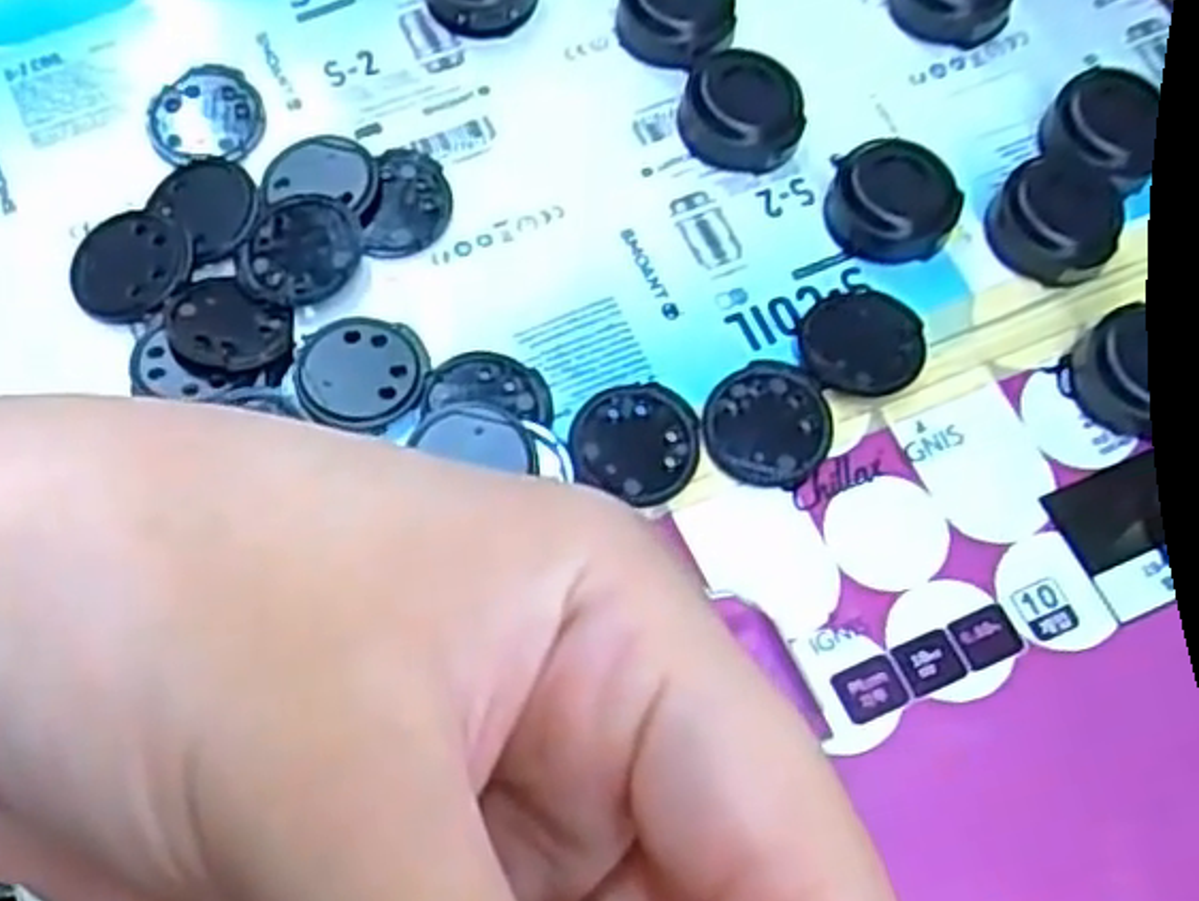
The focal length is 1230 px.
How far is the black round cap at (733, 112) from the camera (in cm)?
31.0
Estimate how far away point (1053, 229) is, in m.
0.292
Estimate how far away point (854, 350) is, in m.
0.291
